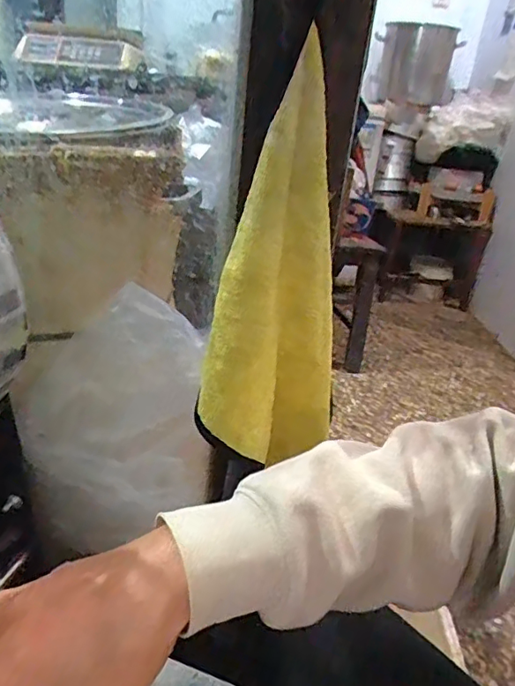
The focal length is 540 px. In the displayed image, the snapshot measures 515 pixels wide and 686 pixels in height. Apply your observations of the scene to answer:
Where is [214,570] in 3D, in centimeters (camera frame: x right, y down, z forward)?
(-2.4, 12.6, 29.7)

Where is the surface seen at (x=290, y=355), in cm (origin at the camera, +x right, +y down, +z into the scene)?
(2.7, 1.0, 44.1)

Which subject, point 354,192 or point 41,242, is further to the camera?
point 354,192

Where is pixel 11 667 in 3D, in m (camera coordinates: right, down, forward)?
(-0.126, 0.166, 0.276)

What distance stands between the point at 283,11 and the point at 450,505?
1.115 ft

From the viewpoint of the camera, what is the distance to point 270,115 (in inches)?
14.64

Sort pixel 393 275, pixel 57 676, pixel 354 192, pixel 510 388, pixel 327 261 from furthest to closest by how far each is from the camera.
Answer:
pixel 393 275
pixel 510 388
pixel 354 192
pixel 327 261
pixel 57 676

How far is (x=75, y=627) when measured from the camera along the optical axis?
0.28m

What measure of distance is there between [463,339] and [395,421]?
0.87 metres

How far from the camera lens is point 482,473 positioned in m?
0.35

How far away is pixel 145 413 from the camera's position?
0.56 metres

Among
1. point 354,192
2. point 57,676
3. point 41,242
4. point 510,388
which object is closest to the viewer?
point 57,676

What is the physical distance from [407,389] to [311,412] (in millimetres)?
1511

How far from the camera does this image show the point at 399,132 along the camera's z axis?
247.0cm

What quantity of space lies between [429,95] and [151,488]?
2584mm

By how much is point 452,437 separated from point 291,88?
267 millimetres

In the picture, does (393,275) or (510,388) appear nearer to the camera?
(510,388)

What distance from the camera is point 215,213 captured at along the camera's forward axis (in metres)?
0.44

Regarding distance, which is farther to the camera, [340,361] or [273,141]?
[340,361]

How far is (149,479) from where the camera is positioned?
2.002ft

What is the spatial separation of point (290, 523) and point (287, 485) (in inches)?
1.03

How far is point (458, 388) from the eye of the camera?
192.4 centimetres

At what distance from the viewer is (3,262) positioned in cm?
24.3
